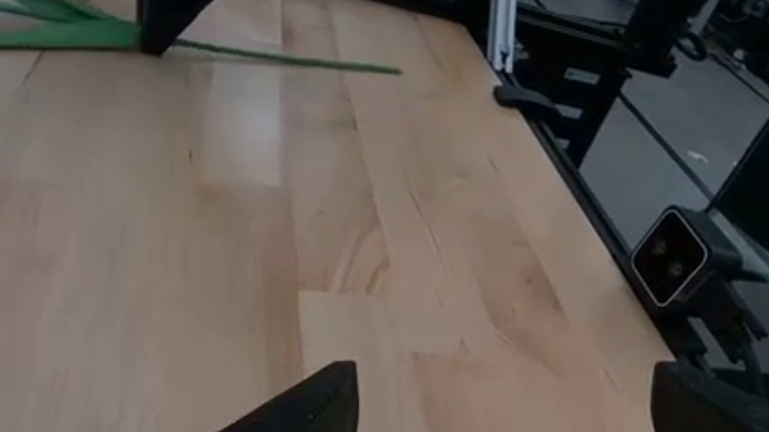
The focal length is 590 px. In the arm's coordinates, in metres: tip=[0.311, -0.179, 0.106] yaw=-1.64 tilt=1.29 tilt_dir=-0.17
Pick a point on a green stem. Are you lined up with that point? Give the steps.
Green stem: pixel (2, 8)
Spot straight below the gripper: below the picture
Error right in the picture ≈ -0.273 m
Error up in the picture ≈ 0.311 m
Picture right, in the arm's axes = (cos(yaw), sin(yaw)) = (cos(-1.64), sin(-1.64)) = (-0.069, -0.998)
Picture up, in the arm's axes = (-sin(yaw), cos(yaw)) = (0.998, -0.069)
Move = error right * picture right + error up * picture up = -0.273 * (-0.069, -0.998) + 0.311 * (0.998, -0.069) = (0.329, 0.251) m
New position = tip + move = (0.311, -0.179) + (0.329, 0.251) = (0.640, 0.072) m
Length of the move = sqrt(0.329^2 + 0.251^2) = 0.414 m
Lined up (within 0.02 m)? 0.414 >= 0.02, so no
